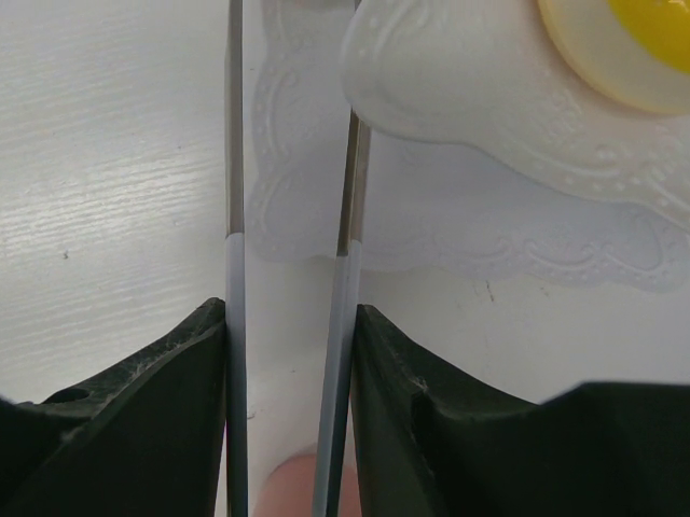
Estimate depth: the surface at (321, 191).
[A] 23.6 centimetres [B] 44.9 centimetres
A
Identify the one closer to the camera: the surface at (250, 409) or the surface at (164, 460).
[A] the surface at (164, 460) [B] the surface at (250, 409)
A
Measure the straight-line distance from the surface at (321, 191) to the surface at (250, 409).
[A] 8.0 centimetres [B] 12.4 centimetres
B
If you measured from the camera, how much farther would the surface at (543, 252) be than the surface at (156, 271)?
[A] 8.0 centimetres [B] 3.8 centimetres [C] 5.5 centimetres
B
